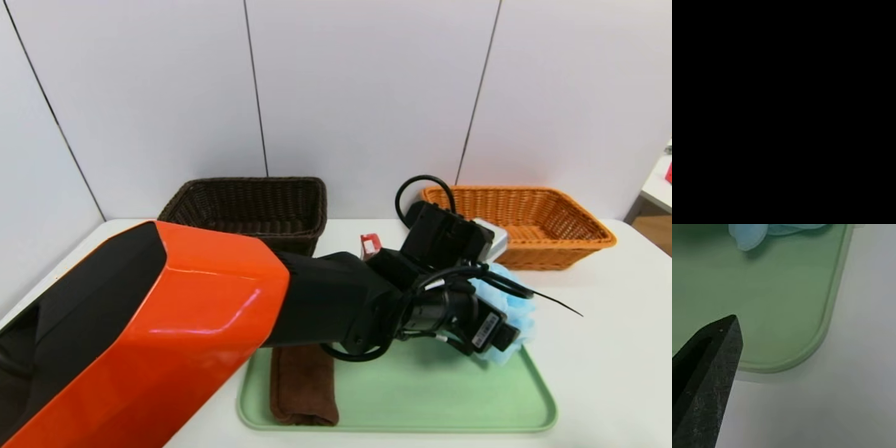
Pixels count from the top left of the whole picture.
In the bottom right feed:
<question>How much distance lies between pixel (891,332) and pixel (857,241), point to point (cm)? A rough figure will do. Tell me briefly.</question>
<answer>Roughly 7 centimeters in a straight line.</answer>
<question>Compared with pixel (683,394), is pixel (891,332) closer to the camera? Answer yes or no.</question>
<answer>no</answer>
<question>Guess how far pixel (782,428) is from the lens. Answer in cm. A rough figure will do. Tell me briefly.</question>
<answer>Roughly 27 centimeters from the viewpoint.</answer>
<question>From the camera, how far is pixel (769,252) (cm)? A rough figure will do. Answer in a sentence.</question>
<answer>I'd say 32 centimeters.</answer>
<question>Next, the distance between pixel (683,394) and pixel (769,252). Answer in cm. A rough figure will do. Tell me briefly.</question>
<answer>~24 centimeters</answer>
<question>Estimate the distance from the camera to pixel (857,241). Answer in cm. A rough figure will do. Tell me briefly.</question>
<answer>31 centimeters, roughly.</answer>
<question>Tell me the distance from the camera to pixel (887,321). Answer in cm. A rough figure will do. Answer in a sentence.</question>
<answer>It's roughly 28 centimeters from the lens.</answer>
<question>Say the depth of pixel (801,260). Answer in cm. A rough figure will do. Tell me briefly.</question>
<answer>About 31 centimeters from the camera.</answer>
